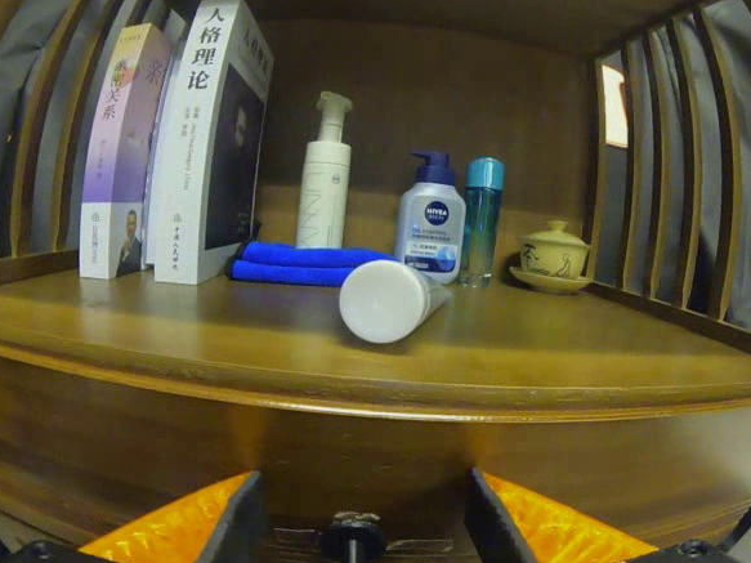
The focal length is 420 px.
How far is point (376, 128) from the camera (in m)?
0.443
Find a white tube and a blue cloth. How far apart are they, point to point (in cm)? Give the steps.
White tube: at (388, 293), depth ≈ 17.4 cm
Blue cloth: at (273, 254), depth ≈ 31.1 cm
Offset across the image ≈ 9.2 cm
Depth offset = 31.1 - 17.4 = 13.7 cm
Straight-line distance = √(offset across the image² + depth offset²) = √(9.2² + 13.7²) = 16.5 cm
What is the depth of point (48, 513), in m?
0.143
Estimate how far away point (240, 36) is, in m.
0.255
